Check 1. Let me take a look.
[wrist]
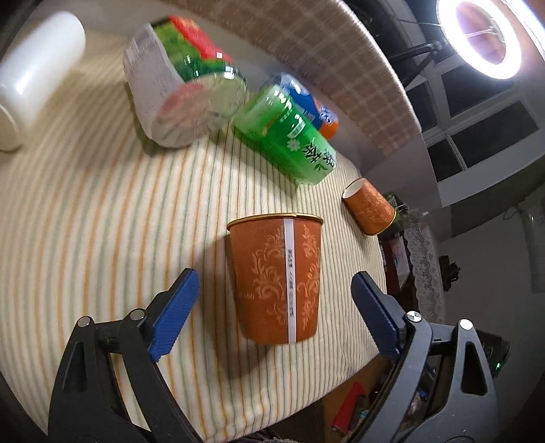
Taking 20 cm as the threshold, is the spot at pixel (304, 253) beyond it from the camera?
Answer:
no
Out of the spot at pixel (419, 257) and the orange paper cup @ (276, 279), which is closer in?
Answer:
orange paper cup @ (276, 279)
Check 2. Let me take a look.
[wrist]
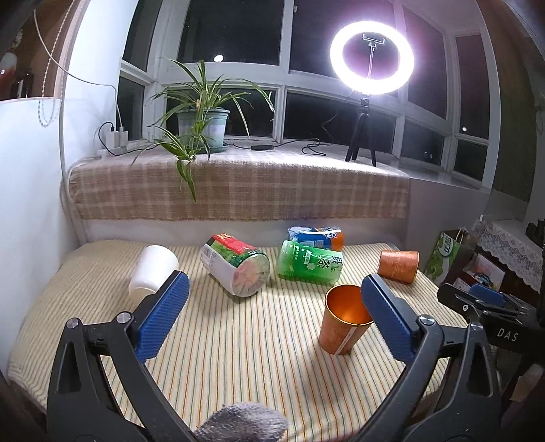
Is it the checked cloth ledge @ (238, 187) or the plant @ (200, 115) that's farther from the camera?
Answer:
checked cloth ledge
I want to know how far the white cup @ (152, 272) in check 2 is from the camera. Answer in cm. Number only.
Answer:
27.5
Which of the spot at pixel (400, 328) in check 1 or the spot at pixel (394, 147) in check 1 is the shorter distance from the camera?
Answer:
spot at pixel (400, 328) in check 1
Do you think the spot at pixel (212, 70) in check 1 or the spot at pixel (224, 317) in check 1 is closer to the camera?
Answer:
spot at pixel (212, 70) in check 1
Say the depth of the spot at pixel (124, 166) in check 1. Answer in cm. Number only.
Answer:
12.6
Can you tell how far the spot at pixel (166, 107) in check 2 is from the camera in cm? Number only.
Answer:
100.2
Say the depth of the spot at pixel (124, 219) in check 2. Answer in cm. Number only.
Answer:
42.4
